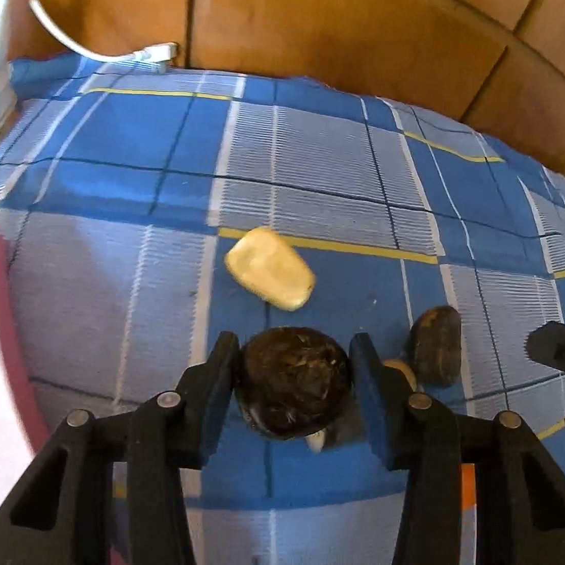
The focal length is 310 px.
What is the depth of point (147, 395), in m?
0.133
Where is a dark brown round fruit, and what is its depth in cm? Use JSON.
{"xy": [293, 379], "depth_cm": 9.7}
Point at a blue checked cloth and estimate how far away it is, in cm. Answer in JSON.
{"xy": [126, 177], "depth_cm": 19.4}
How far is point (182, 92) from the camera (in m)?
0.259
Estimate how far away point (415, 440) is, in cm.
6.4
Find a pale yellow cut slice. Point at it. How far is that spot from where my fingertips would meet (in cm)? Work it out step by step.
Where the fingertips would meet: pixel (292, 339), depth ≈ 13.1 cm
Pale yellow cut slice: pixel (262, 262), depth ≈ 15.9 cm
Forward = object depth - fingertip depth = 15.9 - 13.1 = 2.8 cm
Right of the fingertips ≈ -1.5 cm
Down from the fingertips ≈ -3.3 cm
Total distance = sqrt(forward^2 + right^2 + down^2) = sqrt(2.8^2 + (-1.5)^2 + (-3.3)^2) = 4.6 cm
